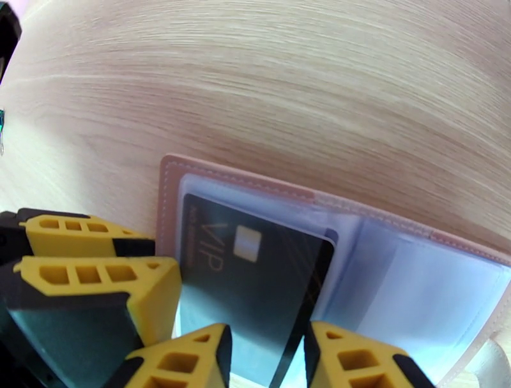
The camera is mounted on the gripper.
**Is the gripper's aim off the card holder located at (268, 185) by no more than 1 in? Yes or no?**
No

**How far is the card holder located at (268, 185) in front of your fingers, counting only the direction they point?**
3 cm

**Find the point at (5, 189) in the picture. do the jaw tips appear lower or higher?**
Lower

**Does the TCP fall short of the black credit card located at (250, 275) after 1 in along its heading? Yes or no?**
No

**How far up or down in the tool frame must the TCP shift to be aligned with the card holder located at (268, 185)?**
5 cm up

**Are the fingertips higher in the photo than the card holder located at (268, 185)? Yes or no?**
No

